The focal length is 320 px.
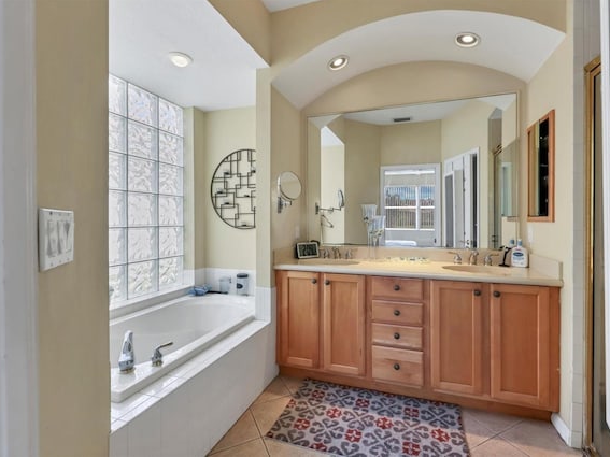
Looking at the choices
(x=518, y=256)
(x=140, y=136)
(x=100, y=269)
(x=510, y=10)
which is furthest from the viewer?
(x=140, y=136)

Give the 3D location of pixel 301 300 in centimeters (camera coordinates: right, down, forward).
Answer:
(-2, 54, 238)

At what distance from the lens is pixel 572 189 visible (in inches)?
65.4

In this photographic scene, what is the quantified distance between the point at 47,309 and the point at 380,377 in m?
2.02

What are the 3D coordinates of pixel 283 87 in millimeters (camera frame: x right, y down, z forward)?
(-161, -1086, 2448)

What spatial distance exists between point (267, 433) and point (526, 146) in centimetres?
255

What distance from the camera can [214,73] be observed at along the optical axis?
241 centimetres

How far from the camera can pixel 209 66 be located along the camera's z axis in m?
2.31

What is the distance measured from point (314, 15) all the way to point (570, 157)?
6.00ft

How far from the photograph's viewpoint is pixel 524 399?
1.84 m

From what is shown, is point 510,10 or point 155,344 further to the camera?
point 155,344

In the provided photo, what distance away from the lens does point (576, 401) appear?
1.66 metres

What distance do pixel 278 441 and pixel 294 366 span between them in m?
0.66

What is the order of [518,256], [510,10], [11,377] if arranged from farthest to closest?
1. [518,256]
2. [510,10]
3. [11,377]

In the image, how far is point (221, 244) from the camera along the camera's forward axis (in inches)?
126

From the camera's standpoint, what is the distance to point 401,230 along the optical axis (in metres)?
2.69

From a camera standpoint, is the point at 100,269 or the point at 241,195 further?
the point at 241,195

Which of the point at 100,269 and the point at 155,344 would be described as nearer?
the point at 100,269

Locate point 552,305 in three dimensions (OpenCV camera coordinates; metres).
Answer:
(1.44, 0.45, 1.79)

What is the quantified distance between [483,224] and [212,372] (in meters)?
2.19

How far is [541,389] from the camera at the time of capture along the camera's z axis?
1810mm

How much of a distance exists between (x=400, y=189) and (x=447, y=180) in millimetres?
376

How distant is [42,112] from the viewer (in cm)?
64
